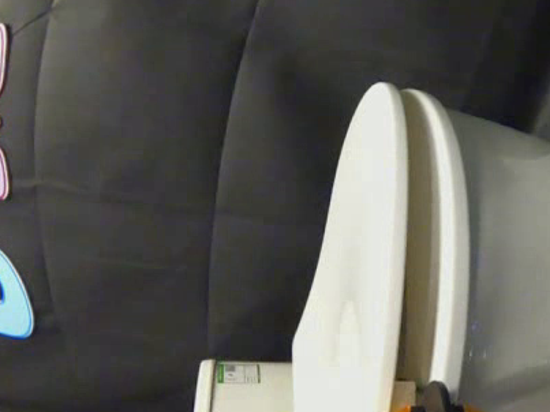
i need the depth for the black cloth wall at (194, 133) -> 72.5 cm
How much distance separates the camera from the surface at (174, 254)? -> 82.6 cm
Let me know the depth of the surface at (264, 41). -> 65.0 cm
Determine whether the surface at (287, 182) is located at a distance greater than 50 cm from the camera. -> yes
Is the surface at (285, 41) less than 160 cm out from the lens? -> yes
